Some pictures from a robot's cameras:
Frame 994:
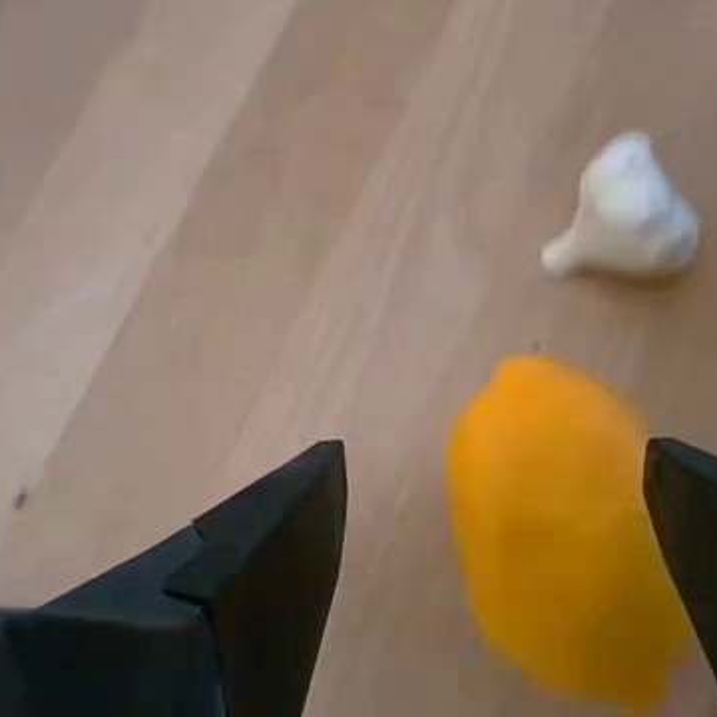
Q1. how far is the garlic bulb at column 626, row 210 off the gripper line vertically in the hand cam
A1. up 1.5 in

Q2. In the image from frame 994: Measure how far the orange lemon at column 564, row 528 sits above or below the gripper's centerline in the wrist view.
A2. down 1.1 in

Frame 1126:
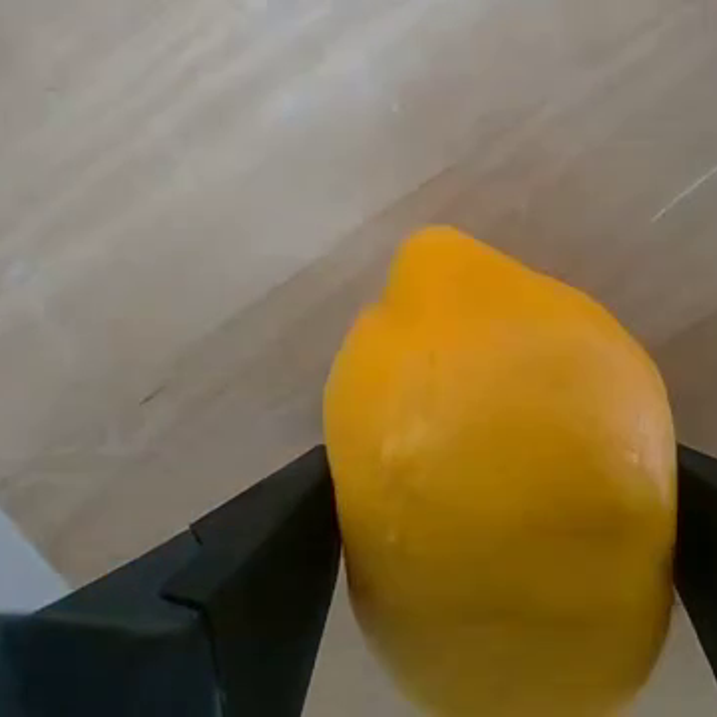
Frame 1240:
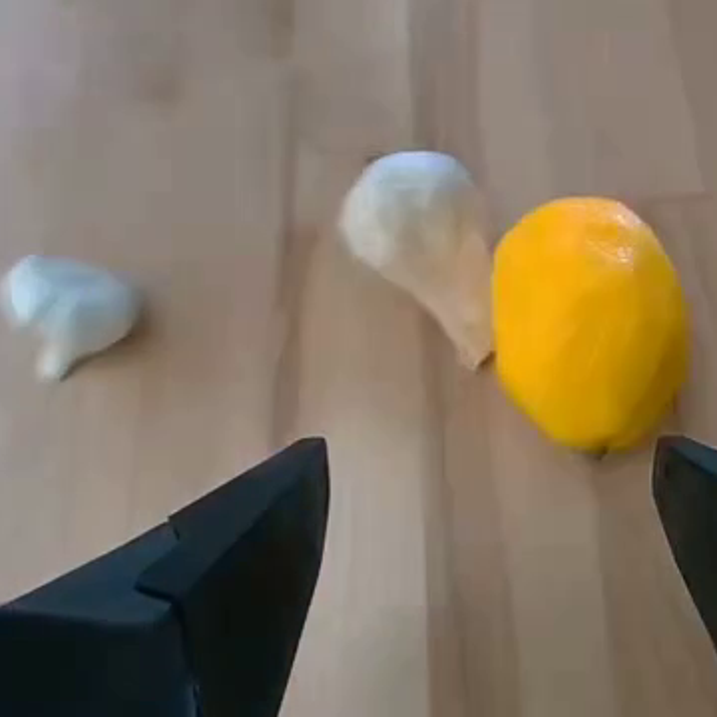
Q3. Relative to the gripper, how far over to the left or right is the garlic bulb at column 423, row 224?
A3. left 0.5 in

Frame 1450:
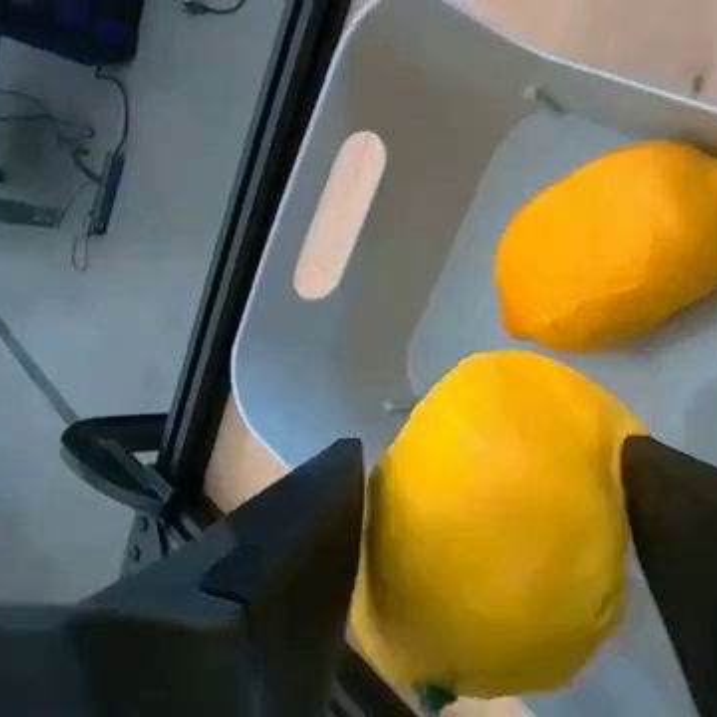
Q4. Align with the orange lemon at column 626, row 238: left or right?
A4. right

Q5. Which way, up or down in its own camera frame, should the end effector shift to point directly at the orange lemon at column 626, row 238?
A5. up

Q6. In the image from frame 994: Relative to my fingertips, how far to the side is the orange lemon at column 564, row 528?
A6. right 0.7 in

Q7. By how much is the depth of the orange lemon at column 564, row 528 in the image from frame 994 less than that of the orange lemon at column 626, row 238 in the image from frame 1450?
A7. 1.1 in

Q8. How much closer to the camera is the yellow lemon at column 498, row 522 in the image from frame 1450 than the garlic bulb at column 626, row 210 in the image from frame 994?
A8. 2.6 in

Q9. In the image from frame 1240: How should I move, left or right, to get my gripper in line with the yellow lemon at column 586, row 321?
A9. right

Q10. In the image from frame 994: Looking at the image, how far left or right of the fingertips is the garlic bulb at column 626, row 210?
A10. right 1.5 in

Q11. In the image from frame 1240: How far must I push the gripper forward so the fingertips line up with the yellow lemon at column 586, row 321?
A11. 1.6 in

